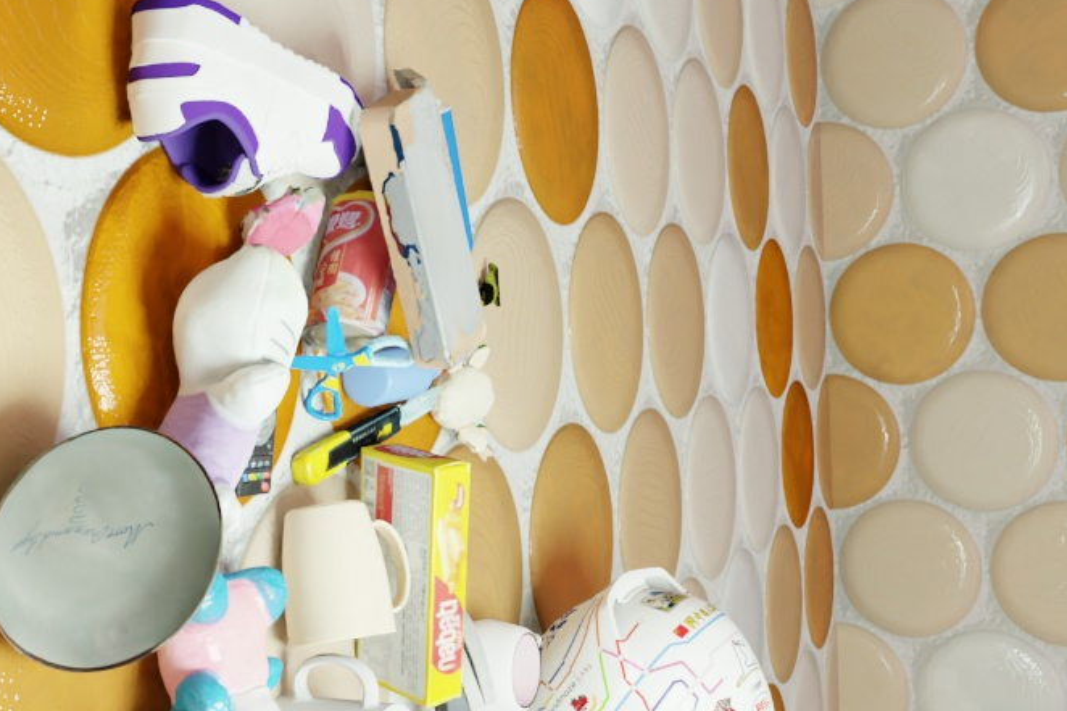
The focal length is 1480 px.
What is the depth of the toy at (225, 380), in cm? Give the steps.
Endpoints: (289, 259), (227, 518)
Physical size ≈ 18.0 cm
Apparent size = √((289 - 227)² + (518 - 259)²) = 266 px
Distance from the camera = focal length × physical size / apparent size = 1480 × 18.0 / 266 = 100.2 cm
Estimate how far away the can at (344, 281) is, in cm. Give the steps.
Endpoints: (365, 190), (348, 345)
Physical size ≈ 12.6 cm
Apparent size = √((365 - 348)² + (345 - 190)²) = 156 px
Distance from the camera = focal length × physical size / apparent size = 1480 × 12.6 / 156 = 119.5 cm
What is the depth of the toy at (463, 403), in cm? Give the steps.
Endpoints: (485, 345), (482, 459)
Physical size ≈ 10.7 cm
Apparent size = √((485 - 482)² + (459 - 345)²) = 114 px
Distance from the camera = focal length × physical size / apparent size = 1480 × 10.7 / 114 = 138.9 cm
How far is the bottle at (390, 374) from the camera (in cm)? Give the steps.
Endpoints: (345, 394), (438, 368)
Physical size ≈ 8.3 cm
Apparent size = √((438 - 345)² + (394 - 368)²) = 97 px
Distance from the camera = focal length × physical size / apparent size = 1480 × 8.3 / 97 = 126.6 cm
